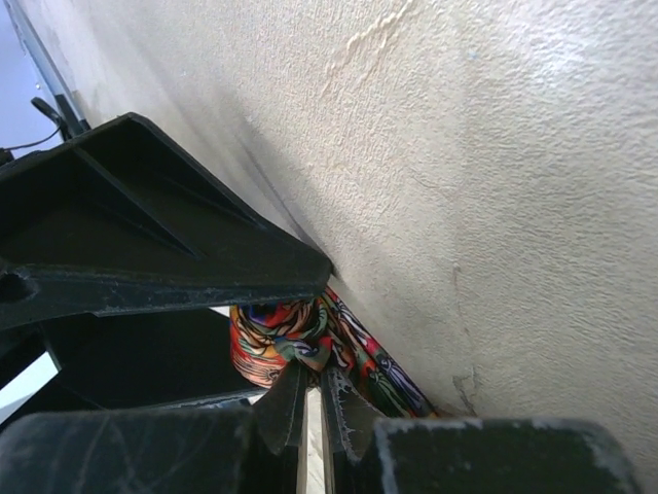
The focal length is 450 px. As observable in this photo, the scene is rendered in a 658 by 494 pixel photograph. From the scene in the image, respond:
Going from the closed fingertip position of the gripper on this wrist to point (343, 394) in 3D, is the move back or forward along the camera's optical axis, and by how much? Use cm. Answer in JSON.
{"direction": "back", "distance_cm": 4.2}

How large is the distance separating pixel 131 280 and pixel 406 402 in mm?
82

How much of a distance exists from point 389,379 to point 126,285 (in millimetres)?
77

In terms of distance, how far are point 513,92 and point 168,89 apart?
17.7 centimetres

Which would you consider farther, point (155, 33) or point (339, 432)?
point (155, 33)

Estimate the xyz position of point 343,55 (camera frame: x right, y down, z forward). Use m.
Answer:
(0.003, -0.040, 0.093)

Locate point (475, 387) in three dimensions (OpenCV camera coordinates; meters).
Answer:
(0.034, 0.032, 0.103)

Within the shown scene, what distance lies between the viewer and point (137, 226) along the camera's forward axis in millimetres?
127

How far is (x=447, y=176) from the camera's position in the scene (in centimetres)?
8.3

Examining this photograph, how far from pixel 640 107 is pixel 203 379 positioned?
6.01 inches

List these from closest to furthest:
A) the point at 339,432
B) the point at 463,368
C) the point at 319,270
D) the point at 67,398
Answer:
the point at 339,432 < the point at 463,368 < the point at 319,270 < the point at 67,398

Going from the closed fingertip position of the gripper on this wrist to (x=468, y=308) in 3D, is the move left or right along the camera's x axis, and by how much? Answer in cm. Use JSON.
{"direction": "right", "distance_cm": 3.3}

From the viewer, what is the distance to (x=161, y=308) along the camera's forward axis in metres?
0.12

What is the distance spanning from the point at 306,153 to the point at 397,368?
2.62 inches

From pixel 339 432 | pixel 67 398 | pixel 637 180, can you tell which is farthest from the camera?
pixel 67 398

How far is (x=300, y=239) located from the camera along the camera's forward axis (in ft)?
0.49

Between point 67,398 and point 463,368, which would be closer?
point 463,368

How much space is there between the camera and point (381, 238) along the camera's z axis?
4.31 inches

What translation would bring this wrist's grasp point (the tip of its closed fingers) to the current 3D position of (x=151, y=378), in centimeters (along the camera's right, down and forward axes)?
(-6.2, 1.0, 1.7)

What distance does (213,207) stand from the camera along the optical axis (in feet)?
0.45

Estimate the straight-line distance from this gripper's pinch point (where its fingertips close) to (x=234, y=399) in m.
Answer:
0.04

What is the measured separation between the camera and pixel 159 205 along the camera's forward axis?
0.13 m

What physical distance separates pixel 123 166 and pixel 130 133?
0.035 ft

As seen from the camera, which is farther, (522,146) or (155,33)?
(155,33)

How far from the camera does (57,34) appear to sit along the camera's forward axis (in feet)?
1.35

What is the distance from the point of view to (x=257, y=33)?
0.12m

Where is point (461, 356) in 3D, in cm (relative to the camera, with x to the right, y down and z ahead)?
(3.0, 2.5, 10.2)
